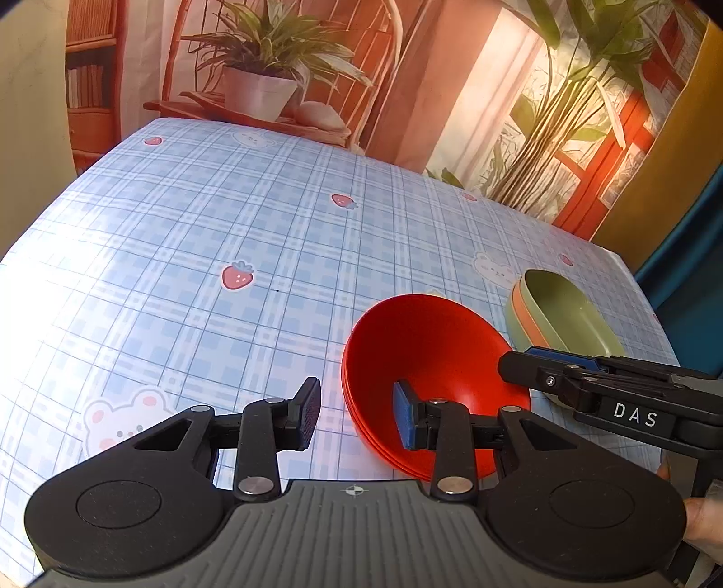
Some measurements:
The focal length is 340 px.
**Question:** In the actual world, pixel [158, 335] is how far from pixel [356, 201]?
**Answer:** 0.254 meters

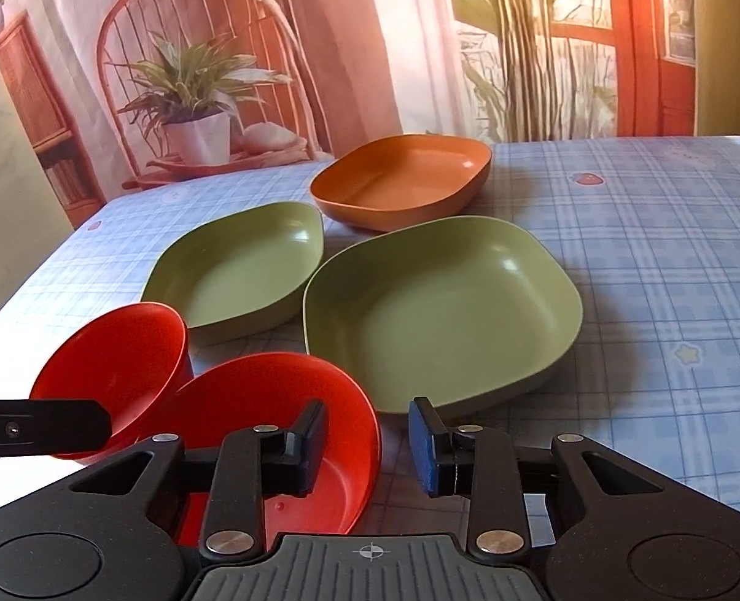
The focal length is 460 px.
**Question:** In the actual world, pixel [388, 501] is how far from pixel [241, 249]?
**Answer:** 0.262 meters

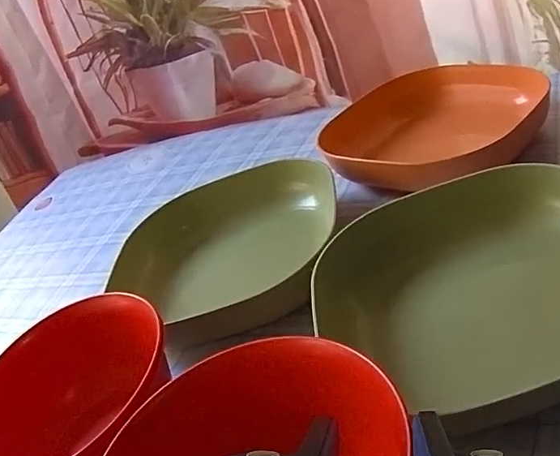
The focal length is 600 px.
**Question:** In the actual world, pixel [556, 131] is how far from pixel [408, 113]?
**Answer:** 0.119 meters

